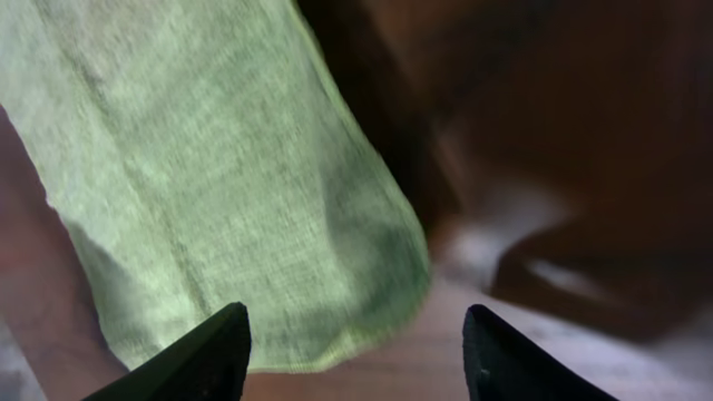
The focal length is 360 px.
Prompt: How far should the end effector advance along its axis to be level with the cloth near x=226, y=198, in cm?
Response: About 6.7 centimetres.

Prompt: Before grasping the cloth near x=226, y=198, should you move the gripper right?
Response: No.

